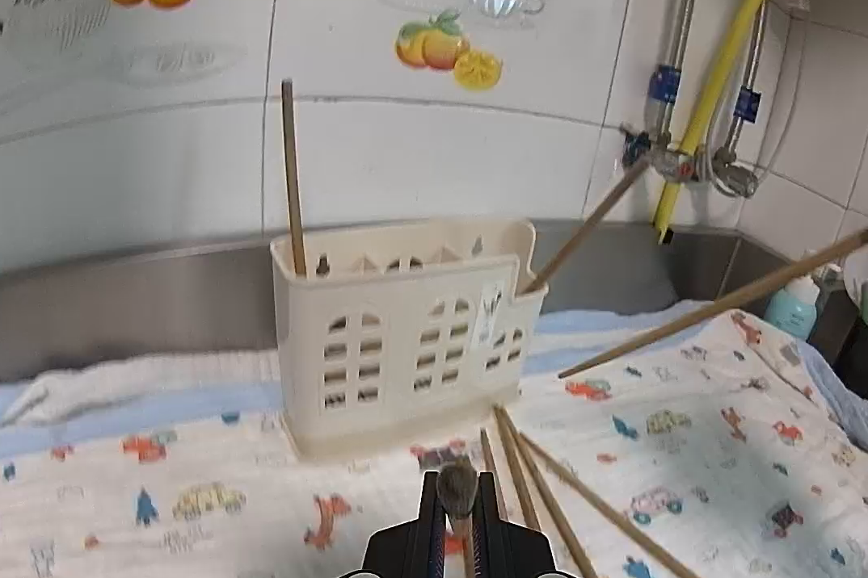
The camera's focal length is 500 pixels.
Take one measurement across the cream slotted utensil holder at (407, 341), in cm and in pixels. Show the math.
Real size ≈ 14.7 cm
Edges: (403, 224), (423, 430)
Size in pixels = √((423 - 403)² + (430 - 224)²) = 207 px
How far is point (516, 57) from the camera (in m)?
0.381
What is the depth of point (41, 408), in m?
0.293
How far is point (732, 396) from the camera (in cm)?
47.6
